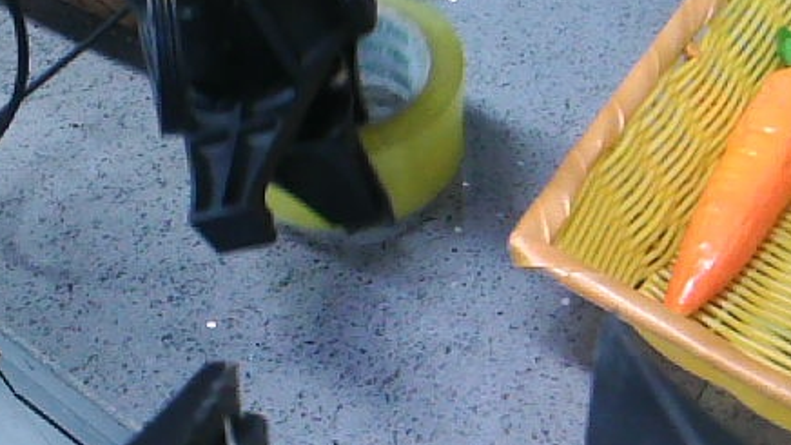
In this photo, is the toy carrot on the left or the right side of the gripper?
right
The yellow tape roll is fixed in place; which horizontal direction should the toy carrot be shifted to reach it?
left
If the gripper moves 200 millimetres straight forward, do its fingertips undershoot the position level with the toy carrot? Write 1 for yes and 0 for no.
1
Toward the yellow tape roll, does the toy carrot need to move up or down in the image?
up
